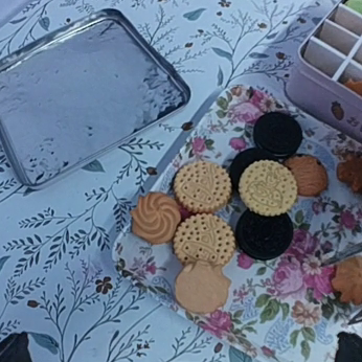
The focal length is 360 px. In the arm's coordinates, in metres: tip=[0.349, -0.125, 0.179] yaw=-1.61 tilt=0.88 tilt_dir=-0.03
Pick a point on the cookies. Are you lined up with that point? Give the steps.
Cookies: at (268, 187)
Where the gripper would land, going straight down: (185, 343)
Gap right in the picture: about 0.067 m
Gap up in the picture: about 0.119 m
Picture right, in the arm's axes = (cos(yaw), sin(yaw)) = (cos(-1.61), sin(-1.61)) = (-0.039, -0.999)
Picture up, in the arm's axes = (-sin(yaw), cos(yaw)) = (0.999, -0.039)
Move = gap right * picture right + gap up * picture up = 0.067 * (-0.039, -0.999) + 0.119 * (0.999, -0.039) = (0.116, -0.072) m
Goal = tip + move = (0.349, -0.125) + (0.116, -0.072) = (0.465, -0.197) m
Length of the move = sqrt(0.116^2 + (-0.072)^2) = 0.137 m
Lined up (within 0.02 m)? 0.137 >= 0.02, so no
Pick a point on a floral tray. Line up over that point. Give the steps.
Floral tray: at (289, 323)
Where the gripper would land, going straight down: (185, 343)
Gap right in the picture: about 0.081 m
Gap up in the picture: about 0.011 m
Picture right, in the arm's axes = (cos(yaw), sin(yaw)) = (cos(-1.61), sin(-1.61)) = (-0.039, -0.999)
Picture up, in the arm's axes = (-sin(yaw), cos(yaw)) = (0.999, -0.039)
Move = gap right * picture right + gap up * picture up = 0.081 * (-0.039, -0.999) + 0.011 * (0.999, -0.039) = (0.008, -0.081) m
Goal = tip + move = (0.349, -0.125) + (0.008, -0.081) = (0.357, -0.206) m
Length of the move = sqrt(0.008^2 + (-0.081)^2) = 0.081 m
Lined up before moving (within 0.02 m)? 0.081 >= 0.02, so no
